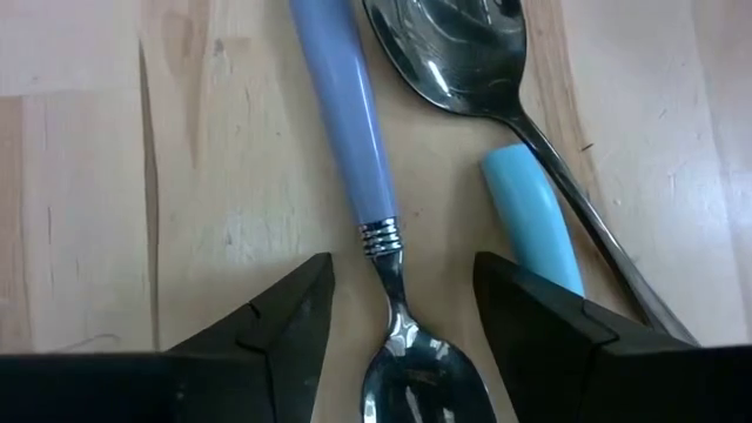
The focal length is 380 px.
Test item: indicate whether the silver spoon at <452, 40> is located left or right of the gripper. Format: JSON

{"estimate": "right"}

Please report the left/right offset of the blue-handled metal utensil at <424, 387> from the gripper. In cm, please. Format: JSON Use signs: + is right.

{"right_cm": 0.3}

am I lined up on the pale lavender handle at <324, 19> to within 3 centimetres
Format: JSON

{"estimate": false}

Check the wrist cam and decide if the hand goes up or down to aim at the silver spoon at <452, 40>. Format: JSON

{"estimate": "up"}

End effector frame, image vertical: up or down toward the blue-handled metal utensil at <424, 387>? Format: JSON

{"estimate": "down"}

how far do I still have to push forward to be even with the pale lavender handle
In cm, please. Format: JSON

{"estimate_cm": 2.2}

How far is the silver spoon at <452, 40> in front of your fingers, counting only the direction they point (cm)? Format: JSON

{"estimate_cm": 1.9}

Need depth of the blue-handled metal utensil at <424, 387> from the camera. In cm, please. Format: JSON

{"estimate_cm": 10.1}

